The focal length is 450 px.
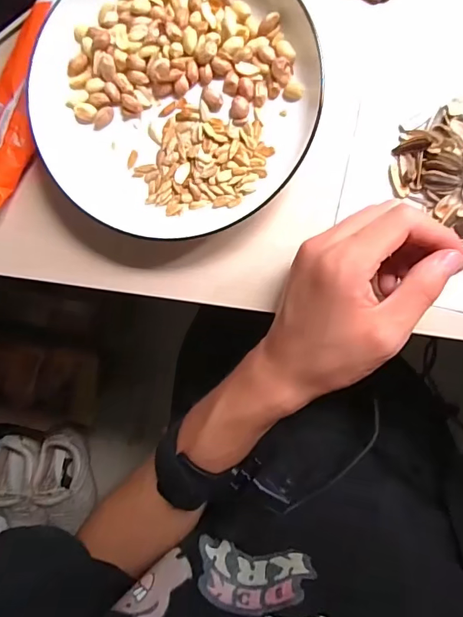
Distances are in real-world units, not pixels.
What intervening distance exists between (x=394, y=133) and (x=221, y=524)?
308 millimetres

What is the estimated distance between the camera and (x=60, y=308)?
2.987 ft

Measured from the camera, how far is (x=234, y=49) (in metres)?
0.275

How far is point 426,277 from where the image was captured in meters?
0.232

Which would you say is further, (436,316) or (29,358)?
(29,358)

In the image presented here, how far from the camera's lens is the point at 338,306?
23.1 cm

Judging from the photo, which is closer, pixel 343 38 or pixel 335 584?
pixel 343 38

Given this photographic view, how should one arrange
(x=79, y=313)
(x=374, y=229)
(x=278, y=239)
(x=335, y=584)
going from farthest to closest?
(x=79, y=313)
(x=335, y=584)
(x=278, y=239)
(x=374, y=229)

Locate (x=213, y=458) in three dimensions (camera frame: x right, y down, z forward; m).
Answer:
(-0.011, 0.096, 0.298)

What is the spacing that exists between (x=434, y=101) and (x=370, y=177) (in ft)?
0.202

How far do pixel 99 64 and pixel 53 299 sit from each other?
0.693 meters

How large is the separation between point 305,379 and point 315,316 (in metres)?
0.041

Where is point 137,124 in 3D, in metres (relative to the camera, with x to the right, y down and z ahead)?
(-0.064, -0.125, 0.295)

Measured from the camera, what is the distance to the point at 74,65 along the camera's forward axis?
28.8 centimetres

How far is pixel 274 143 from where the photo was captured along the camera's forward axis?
28.1 centimetres

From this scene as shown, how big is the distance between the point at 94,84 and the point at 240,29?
0.337 feet

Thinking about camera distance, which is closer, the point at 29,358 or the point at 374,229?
the point at 374,229

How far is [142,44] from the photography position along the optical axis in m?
0.281

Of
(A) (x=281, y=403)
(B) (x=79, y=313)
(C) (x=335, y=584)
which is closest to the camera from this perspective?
(A) (x=281, y=403)

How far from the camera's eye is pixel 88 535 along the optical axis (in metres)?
0.342

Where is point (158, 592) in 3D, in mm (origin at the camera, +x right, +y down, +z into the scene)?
(-45, 174, 290)

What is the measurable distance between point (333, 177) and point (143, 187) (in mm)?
128

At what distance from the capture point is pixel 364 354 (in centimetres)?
23.7
